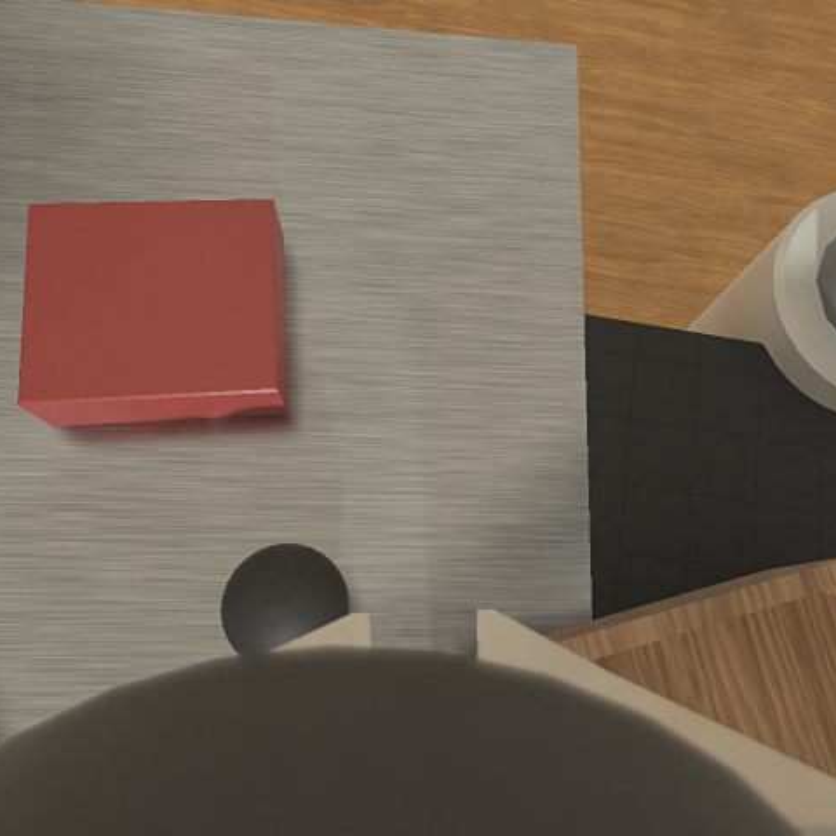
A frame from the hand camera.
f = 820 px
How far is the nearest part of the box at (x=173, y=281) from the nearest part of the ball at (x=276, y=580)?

~4.8 centimeters

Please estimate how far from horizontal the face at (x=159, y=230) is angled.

~0 degrees

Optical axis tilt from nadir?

~15 degrees

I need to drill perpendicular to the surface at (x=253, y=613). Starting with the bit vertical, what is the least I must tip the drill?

~23 degrees

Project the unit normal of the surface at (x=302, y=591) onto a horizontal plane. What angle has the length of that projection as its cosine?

~67 degrees

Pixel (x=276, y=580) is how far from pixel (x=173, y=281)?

~10.5 centimeters

